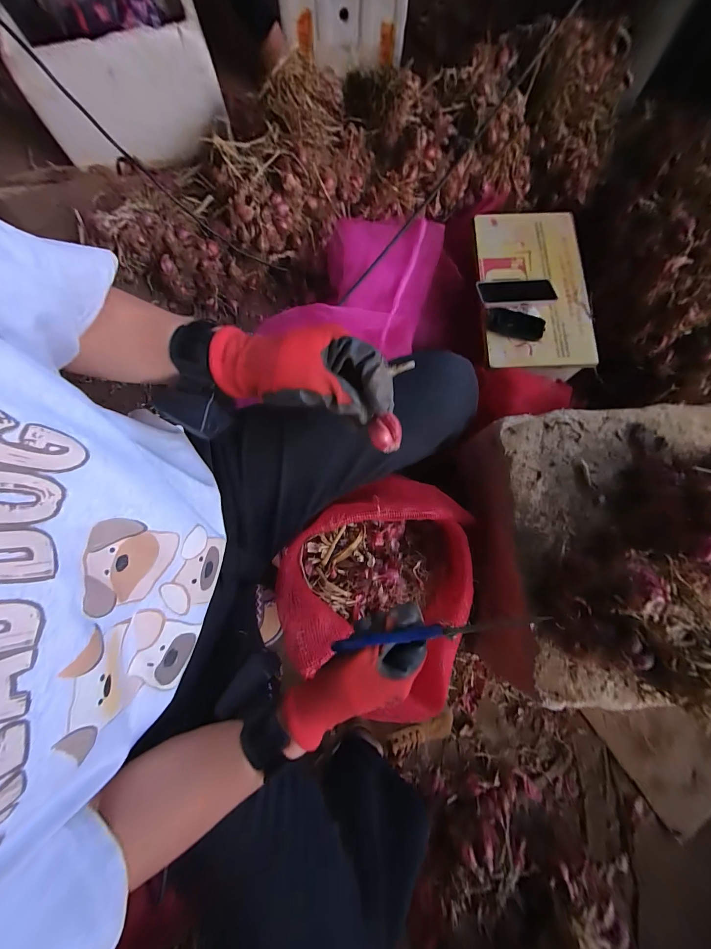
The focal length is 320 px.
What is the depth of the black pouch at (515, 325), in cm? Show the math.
Edge pixels: (485, 318), (544, 332)
Physical span parallel to the image plane ≈ 13.0 cm
Apparent span = sqrt((544 - 485)^2 + (332 - 318)^2) = 61 px
Distance = focal length * physical span / apparent span = 320 * 13.0 / 61 = 68.2 cm
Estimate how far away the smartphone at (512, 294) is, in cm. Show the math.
Edge pixels: (478, 294), (553, 288)
Physical span parallel to the image plane ≈ 16.9 cm
Apparent span = sqrt((553 - 478)^2 + (294 - 288)^2) = 75 px
Distance = focal length * physical span / apparent span = 320 * 16.9 / 75 = 72.1 cm
